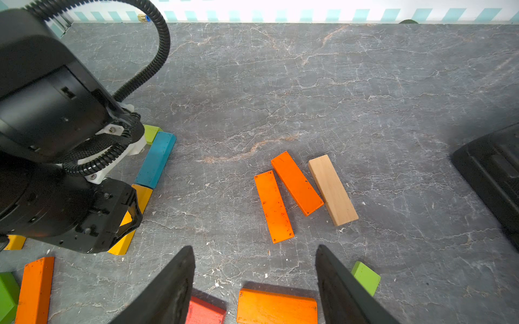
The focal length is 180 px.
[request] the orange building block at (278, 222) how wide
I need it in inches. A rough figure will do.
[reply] 1 inch.
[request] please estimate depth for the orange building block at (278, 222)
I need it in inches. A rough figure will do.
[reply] 10 inches.
